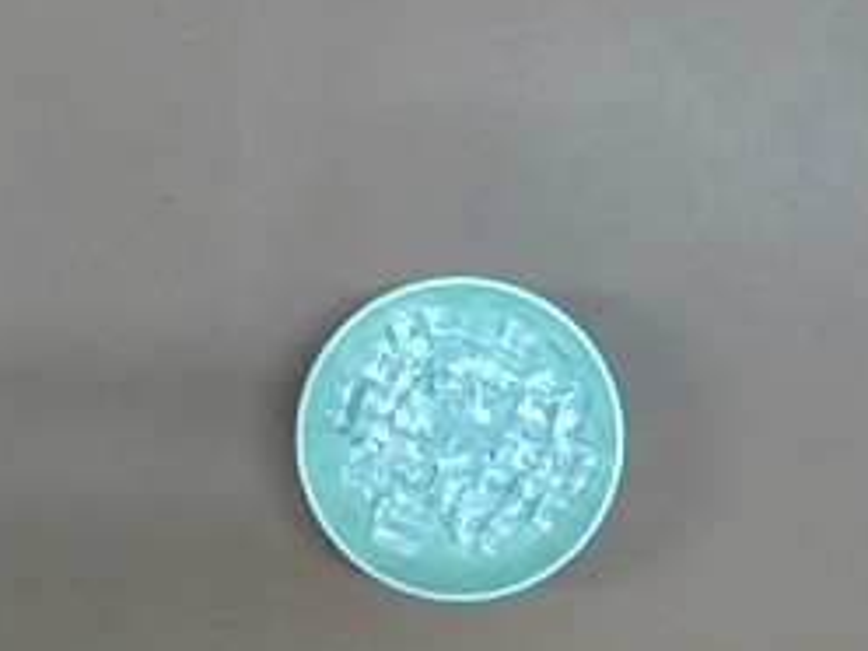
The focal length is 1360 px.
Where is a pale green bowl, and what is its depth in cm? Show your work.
Pixel: (442, 572)
Opposite edges: (299, 439), (624, 439)
Size in the image = 624 - 299 = 325 px
Real size: about 13.6 cm
Distance from the camera = focal length * real size / size in the image = 1360 * 13.6 / 325 = 56.9 cm
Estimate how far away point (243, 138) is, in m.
0.594
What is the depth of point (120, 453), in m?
0.608
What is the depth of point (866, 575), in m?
0.618
